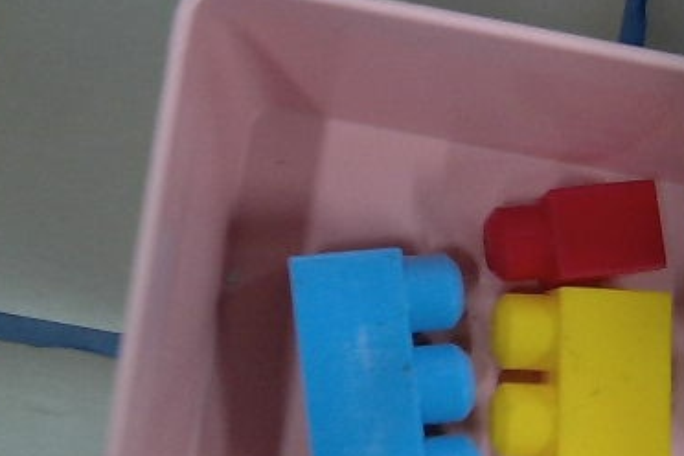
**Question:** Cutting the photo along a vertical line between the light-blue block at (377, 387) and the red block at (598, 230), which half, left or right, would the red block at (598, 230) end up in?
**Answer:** right

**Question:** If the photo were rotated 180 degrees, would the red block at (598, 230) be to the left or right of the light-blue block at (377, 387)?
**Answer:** left

